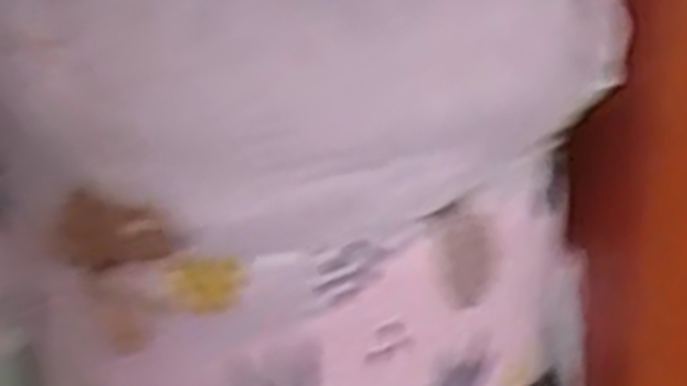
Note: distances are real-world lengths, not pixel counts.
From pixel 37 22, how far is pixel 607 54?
1.578 feet

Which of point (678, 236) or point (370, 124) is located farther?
point (678, 236)

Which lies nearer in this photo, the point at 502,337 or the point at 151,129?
the point at 151,129

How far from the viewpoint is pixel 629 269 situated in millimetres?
1351

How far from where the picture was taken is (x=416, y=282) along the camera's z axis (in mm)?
1173

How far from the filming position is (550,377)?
1481mm

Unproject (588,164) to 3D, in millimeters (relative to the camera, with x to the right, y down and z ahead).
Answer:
(225, -26, 1294)

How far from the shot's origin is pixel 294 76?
1.106m

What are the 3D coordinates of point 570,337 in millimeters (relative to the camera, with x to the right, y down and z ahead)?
(243, 155, 1514)

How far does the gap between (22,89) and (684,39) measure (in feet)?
1.820

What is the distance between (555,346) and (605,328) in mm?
104

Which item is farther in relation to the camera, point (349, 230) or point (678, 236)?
point (678, 236)

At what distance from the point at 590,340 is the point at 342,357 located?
0.344 metres

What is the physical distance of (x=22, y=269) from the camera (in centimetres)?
132.8

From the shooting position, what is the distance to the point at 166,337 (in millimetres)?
1156

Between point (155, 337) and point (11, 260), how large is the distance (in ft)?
0.757

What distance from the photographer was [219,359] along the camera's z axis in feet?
3.808

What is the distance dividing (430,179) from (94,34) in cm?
28.8

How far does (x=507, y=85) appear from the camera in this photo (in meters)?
1.153

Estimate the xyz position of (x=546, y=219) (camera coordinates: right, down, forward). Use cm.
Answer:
(18.5, 2.4, 128.6)

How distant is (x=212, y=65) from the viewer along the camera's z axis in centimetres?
109.4
